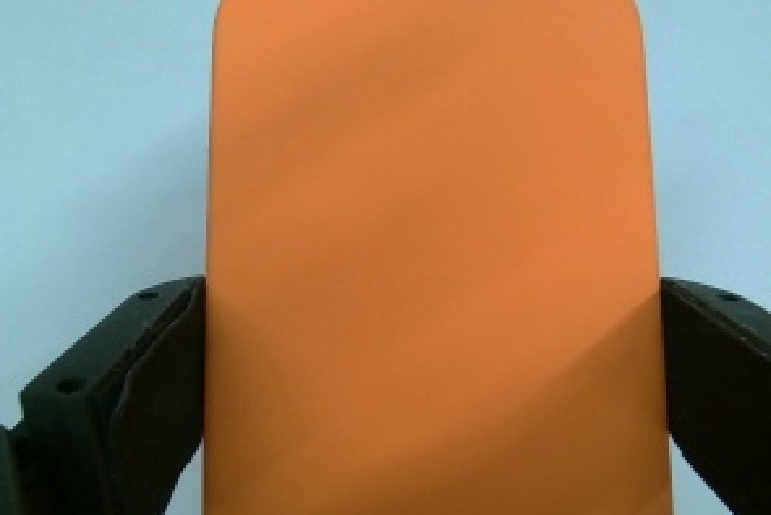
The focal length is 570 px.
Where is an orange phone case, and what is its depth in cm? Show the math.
Position in the image: (437, 487)
Opposite edges: (210, 311), (657, 311)
Apparent size = 657 - 210 = 447 px
Real size ≈ 6.8 cm
Depth = focal length · real size / apparent size = 570 · 6.8 / 447 = 8.7 cm
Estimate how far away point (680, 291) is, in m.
0.086
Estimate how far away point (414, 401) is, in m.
0.084
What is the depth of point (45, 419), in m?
0.062
